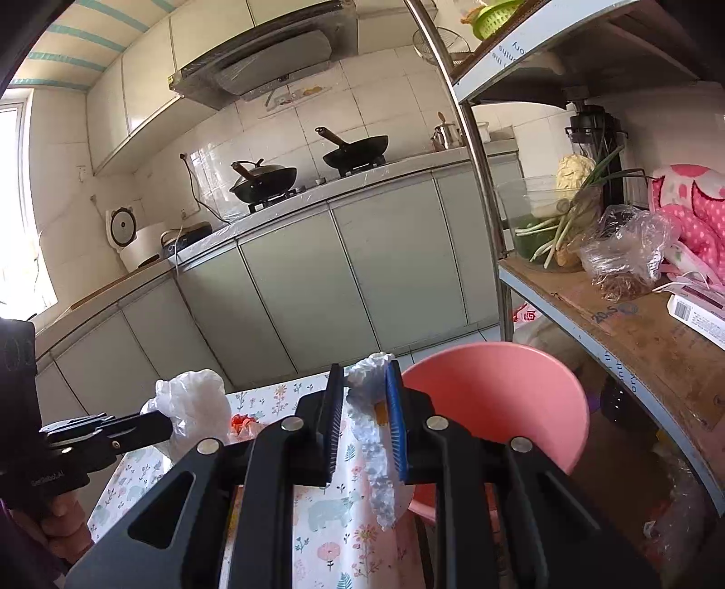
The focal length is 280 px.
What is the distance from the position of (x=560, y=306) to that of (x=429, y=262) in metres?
0.733

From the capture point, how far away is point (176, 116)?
3.416ft

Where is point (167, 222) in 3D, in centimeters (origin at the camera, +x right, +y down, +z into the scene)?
(-134.8, -52.3, 151.5)

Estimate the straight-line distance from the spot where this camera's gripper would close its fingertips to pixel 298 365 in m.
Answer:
1.181

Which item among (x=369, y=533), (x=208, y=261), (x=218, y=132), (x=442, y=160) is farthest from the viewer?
(x=218, y=132)

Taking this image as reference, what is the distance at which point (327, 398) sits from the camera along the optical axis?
0.094 m

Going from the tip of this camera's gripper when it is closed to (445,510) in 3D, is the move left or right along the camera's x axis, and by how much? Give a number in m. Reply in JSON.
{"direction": "right", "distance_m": 0.018}

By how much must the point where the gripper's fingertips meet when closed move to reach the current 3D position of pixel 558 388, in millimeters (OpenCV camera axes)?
(215, 63, 113)

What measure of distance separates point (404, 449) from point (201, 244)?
119.3 cm

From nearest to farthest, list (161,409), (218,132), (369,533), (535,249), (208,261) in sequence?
(161,409)
(369,533)
(535,249)
(208,261)
(218,132)

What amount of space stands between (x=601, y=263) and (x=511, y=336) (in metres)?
0.368

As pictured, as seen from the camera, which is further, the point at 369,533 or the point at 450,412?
the point at 450,412

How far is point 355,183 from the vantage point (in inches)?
36.90

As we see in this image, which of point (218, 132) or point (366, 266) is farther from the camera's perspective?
point (218, 132)

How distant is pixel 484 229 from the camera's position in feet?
3.296

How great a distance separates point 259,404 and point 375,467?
1.185 feet

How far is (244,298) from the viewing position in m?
1.109

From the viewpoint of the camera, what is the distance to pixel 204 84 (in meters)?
0.947

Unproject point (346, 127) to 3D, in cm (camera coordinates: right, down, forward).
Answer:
(-9.9, -95.7, 135.1)

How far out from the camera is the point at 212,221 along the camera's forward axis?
1.525m

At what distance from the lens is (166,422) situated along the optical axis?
12.0 cm

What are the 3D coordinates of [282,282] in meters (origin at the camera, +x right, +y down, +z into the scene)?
(-0.324, -0.068, 1.085)

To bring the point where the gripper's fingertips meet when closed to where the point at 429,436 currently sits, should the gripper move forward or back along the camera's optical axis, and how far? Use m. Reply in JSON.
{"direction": "back", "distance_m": 0.054}

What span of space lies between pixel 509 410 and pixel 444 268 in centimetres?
79.7

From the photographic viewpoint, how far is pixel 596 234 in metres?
0.327

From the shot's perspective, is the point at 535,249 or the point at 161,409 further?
the point at 535,249

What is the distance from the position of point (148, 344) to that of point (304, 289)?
26.74 inches
